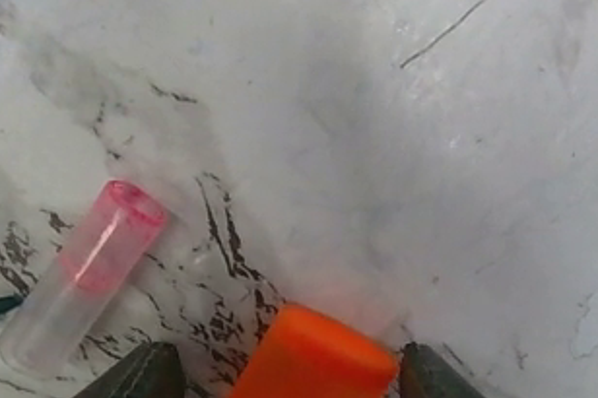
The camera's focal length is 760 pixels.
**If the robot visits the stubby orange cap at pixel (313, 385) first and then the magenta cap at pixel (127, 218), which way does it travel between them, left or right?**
left

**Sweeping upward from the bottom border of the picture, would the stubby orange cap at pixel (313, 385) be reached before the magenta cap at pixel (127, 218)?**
yes

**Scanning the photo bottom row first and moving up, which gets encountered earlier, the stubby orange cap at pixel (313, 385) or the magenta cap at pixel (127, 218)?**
the stubby orange cap

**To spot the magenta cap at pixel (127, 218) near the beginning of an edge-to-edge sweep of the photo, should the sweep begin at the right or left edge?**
left

